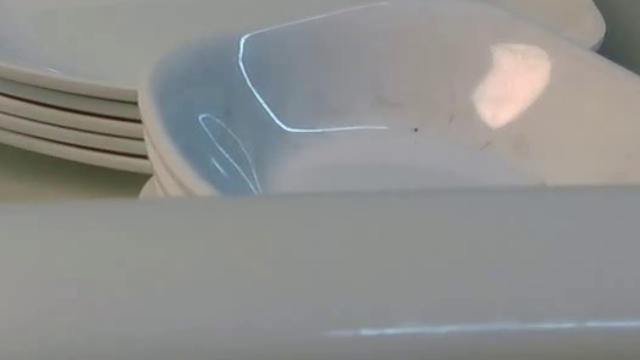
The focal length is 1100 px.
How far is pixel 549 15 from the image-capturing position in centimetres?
42.2

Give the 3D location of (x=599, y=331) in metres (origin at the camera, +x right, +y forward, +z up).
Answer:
(0.032, 0.134, -0.018)

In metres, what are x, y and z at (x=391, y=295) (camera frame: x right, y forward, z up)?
(0.008, 0.134, -0.014)

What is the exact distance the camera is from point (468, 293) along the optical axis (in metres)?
0.136

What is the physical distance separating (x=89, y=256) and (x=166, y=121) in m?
0.136

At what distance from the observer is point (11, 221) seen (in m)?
0.137

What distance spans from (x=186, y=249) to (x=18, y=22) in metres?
0.289

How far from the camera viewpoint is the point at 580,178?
293 millimetres

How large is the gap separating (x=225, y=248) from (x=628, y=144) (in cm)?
17.4

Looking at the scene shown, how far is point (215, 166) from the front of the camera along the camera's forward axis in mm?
279

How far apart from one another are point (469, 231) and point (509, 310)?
13mm

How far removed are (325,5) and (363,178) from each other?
0.146m

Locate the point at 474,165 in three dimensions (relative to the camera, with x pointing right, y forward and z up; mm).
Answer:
(41, 309, 4)

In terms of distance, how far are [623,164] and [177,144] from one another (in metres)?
0.109

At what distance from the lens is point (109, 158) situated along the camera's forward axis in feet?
1.152

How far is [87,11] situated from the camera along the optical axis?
41.5 cm

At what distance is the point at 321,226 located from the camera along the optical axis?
142mm

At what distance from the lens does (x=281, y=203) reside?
0.144m
